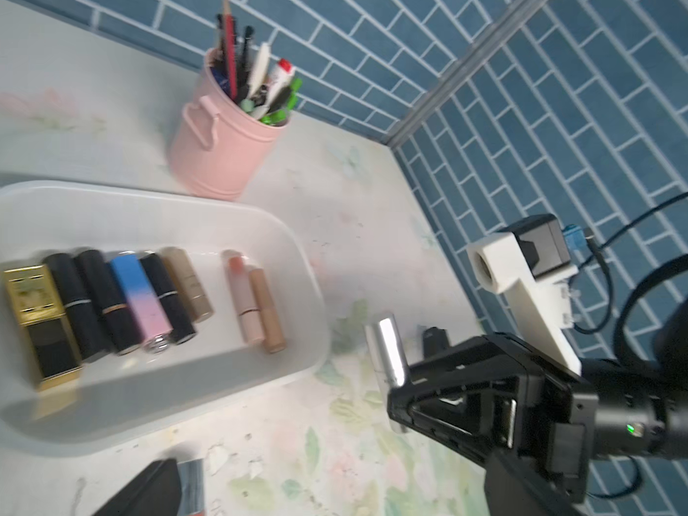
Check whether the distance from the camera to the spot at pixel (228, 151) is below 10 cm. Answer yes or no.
No.

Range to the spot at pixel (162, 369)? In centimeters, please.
About 26.0 cm from the camera.

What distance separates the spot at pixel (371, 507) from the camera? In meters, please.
The camera is 0.331 m from the spot at pixel (371, 507).

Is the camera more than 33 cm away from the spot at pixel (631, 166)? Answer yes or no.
Yes.

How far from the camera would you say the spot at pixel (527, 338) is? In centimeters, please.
21.2 cm, roughly.

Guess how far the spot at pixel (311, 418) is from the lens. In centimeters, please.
I'd say 33.3 cm.

